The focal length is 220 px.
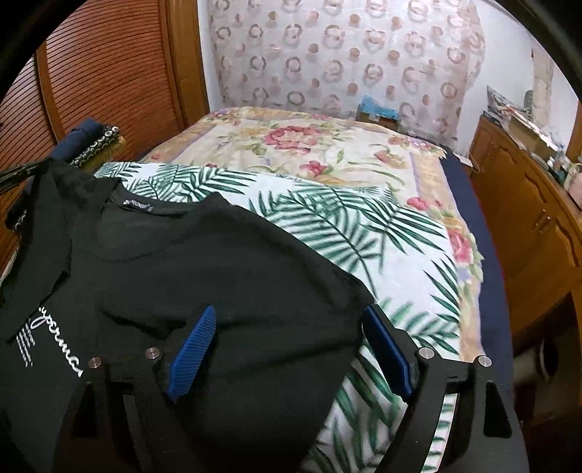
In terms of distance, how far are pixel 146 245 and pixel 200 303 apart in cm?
7.3

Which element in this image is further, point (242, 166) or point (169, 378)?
point (242, 166)

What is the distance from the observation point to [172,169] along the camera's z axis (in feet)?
0.75

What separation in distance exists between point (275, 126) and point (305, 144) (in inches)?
10.38

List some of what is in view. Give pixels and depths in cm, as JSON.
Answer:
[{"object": "T-shirt", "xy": [218, 276], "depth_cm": 13.4}]

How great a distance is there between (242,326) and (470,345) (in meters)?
0.43

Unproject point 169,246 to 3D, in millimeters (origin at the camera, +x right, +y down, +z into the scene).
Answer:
(-89, 0, 150)

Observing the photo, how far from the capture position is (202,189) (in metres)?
0.20

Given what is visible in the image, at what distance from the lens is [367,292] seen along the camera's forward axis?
12.5cm

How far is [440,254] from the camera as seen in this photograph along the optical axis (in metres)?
0.15

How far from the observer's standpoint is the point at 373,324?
95mm

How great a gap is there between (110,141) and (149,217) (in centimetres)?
28.4

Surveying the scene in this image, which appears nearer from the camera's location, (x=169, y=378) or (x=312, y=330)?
(x=169, y=378)

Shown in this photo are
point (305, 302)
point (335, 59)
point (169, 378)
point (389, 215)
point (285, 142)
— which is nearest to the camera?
point (169, 378)

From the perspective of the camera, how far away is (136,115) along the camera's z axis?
2.357 ft

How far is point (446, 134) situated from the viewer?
1.30m

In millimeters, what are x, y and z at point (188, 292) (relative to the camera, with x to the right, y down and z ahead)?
(-62, 27, 125)

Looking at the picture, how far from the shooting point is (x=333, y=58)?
4.021 ft
